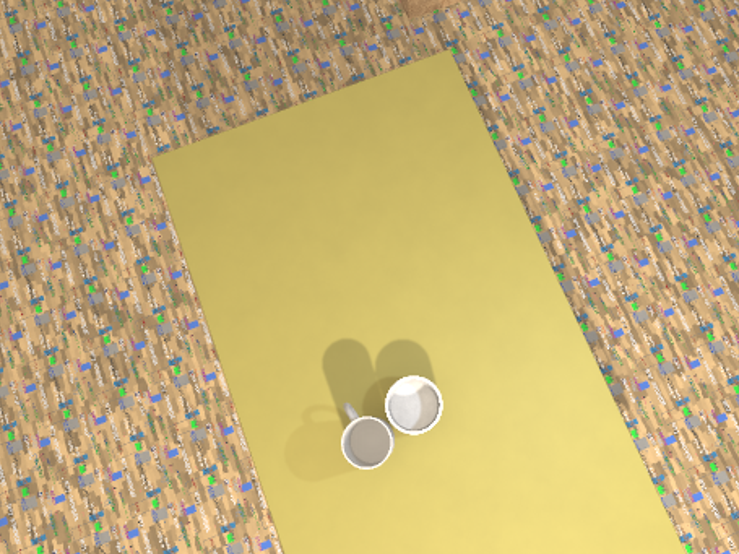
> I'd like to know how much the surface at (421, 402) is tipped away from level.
approximately 0 degrees
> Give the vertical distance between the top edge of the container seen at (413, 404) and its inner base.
approximately 5.4 centimeters
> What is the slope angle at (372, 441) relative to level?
approximately 0 degrees
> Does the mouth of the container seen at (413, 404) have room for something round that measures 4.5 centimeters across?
yes
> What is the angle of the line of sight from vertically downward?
approximately 15 degrees
